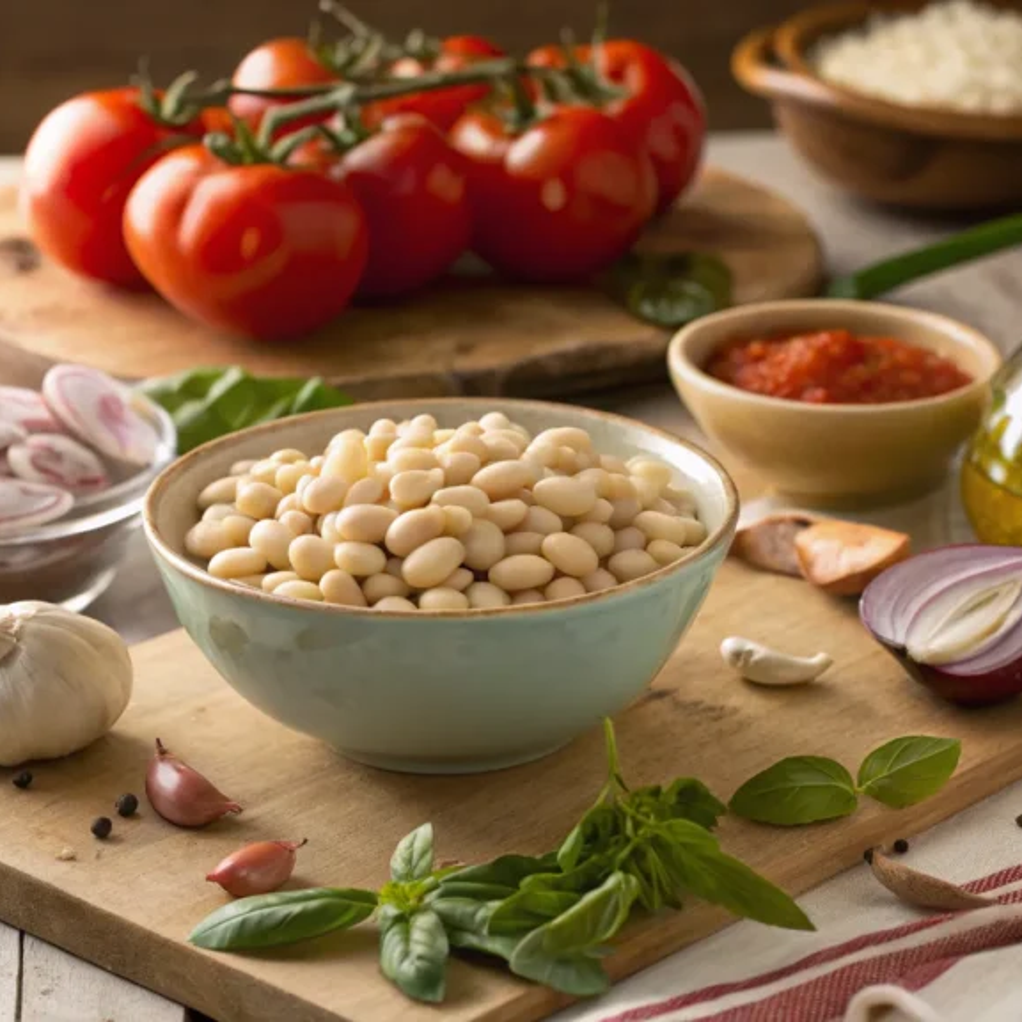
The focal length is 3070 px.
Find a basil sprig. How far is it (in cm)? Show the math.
Location: (529, 895)
Edge pixels: (197, 944), (742, 863)
Apparent span = √((742 − 197)² + (944 − 863)²) = 551 px
Real span ≈ 12.7 cm
Depth = focal length × real span ÷ apparent span = 3070 × 12.7 ÷ 551 = 70.8 cm
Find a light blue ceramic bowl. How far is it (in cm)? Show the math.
Location: (439, 655)
Edge pixels: (183, 616), (691, 616)
Apparent span = 691 − 183 = 508 px
Real span ≈ 12.4 cm
Depth = focal length × real span ÷ apparent span = 3070 × 12.4 ÷ 508 = 74.9 cm
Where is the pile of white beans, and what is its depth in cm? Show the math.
Location: (442, 517)
Edge pixels: (185, 534), (694, 510)
Apparent span = √((694 − 185)² + (534 − 510)²) = 510 px
Real span ≈ 12.8 cm
Depth = focal length × real span ÷ apparent span = 3070 × 12.8 ÷ 510 = 77.1 cm
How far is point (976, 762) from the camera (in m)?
0.787
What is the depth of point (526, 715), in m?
0.753
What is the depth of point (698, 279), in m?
1.108
